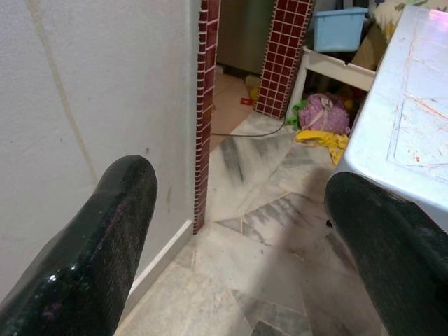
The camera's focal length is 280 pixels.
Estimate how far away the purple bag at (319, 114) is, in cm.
138.3
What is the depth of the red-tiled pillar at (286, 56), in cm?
140.0
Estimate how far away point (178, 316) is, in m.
0.809
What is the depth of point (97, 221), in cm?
6.3
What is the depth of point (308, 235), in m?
1.049
